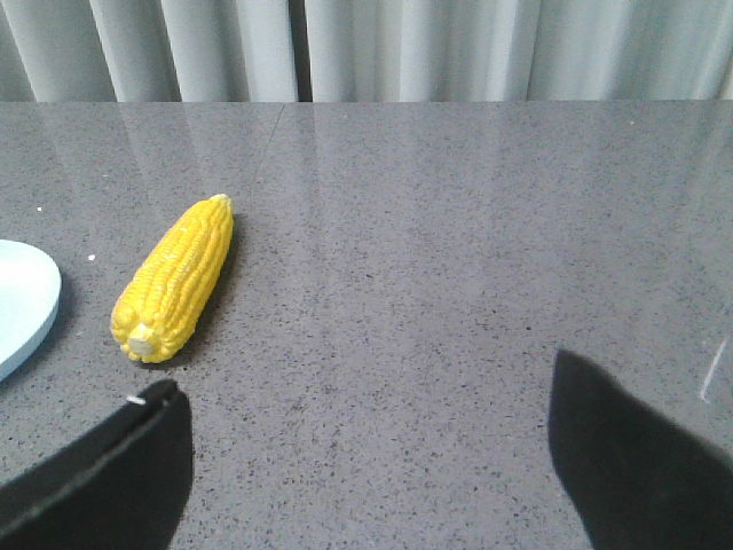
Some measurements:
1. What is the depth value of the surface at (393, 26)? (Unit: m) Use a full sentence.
Judging by eye, the surface at (393, 26) is 0.692 meters from the camera.
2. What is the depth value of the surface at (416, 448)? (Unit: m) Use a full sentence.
Judging by eye, the surface at (416, 448) is 0.318 meters from the camera.
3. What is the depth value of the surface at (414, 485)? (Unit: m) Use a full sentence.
Judging by eye, the surface at (414, 485) is 0.301 meters from the camera.
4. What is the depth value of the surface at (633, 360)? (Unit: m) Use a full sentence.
Judging by eye, the surface at (633, 360) is 0.369 meters from the camera.
